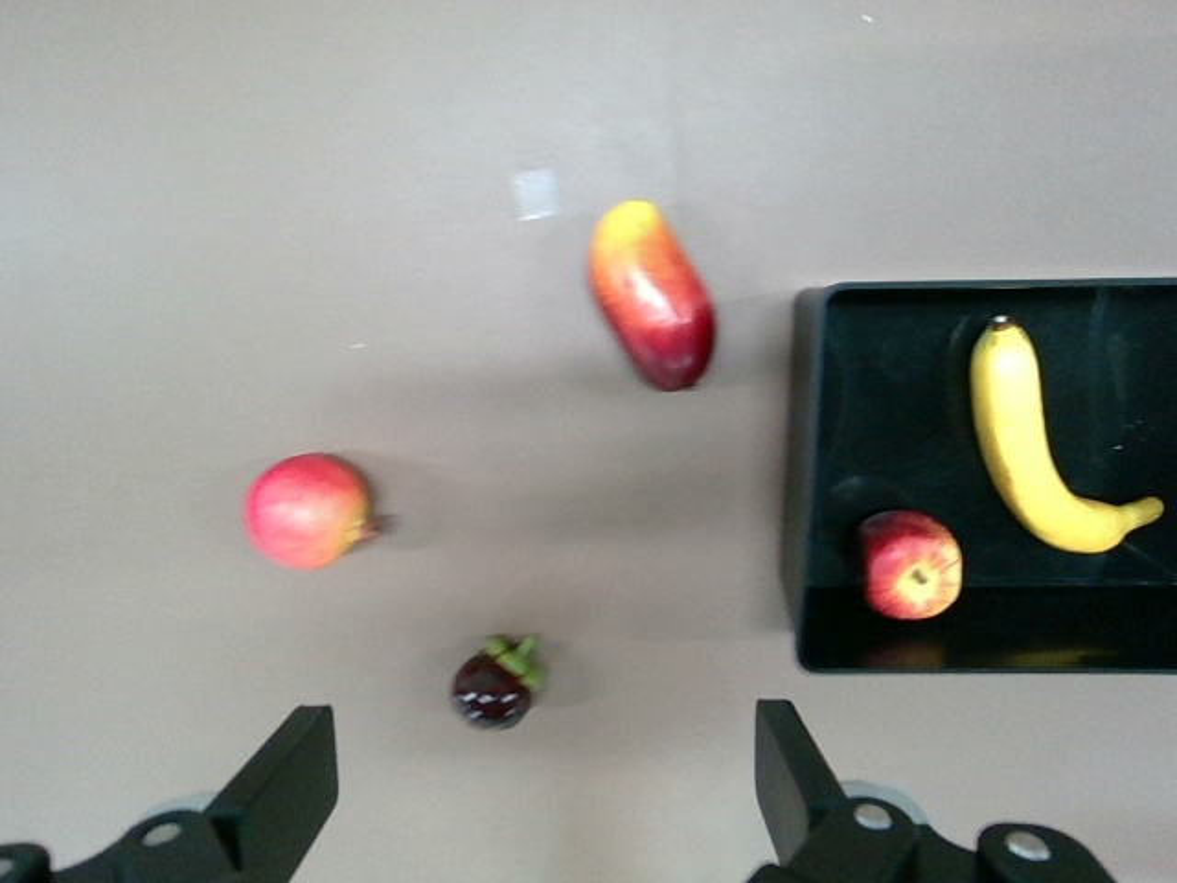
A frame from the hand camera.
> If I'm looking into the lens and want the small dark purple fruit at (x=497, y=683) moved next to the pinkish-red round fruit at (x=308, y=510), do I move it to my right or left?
right
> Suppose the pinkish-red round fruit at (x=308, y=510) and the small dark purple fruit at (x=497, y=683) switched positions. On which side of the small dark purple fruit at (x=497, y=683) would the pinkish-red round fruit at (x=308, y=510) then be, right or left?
right
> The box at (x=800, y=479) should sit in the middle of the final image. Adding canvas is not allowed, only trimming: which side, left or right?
left
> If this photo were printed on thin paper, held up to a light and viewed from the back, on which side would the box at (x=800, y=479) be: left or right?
left
